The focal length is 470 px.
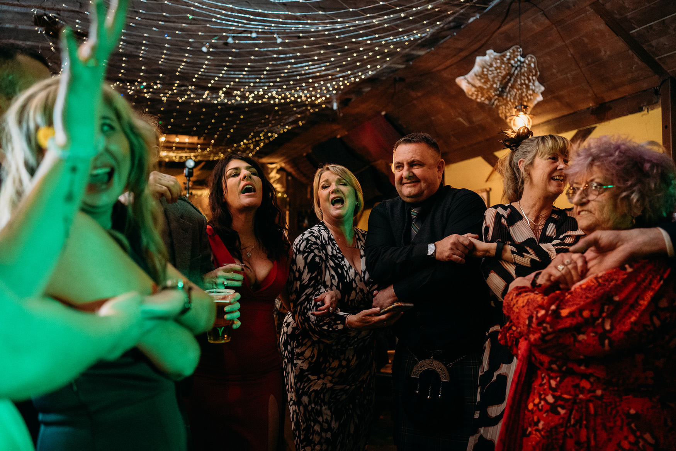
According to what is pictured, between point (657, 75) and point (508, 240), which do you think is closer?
point (508, 240)

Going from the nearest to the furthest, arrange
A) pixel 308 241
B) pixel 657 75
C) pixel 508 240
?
1. pixel 508 240
2. pixel 308 241
3. pixel 657 75

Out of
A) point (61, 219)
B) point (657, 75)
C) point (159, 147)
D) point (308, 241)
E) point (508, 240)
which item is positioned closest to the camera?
point (61, 219)

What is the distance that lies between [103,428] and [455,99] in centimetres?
567

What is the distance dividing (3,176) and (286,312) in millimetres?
2532

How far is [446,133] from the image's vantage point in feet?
21.3

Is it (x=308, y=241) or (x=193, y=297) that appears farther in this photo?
(x=308, y=241)

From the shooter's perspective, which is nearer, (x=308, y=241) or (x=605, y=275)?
(x=605, y=275)

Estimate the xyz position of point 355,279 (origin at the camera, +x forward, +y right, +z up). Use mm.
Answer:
(2352, 89, -275)

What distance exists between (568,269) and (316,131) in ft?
24.6

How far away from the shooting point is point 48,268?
2.13 ft

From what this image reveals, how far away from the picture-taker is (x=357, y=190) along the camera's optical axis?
2.69 meters

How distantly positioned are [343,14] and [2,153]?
135 inches

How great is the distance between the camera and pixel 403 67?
5.52m

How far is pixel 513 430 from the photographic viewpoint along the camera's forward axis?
1441 millimetres

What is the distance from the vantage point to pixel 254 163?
228 cm

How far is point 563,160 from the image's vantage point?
1967 mm

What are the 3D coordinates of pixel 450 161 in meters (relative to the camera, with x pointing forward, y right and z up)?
(6.79, 1.64, 0.93)

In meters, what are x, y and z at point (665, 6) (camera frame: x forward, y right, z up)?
(3.33, 2.35, 1.57)

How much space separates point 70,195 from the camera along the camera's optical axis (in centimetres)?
66

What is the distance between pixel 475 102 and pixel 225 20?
3192 mm

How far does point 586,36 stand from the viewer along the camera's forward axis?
4008 millimetres

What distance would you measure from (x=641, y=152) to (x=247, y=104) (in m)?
5.26
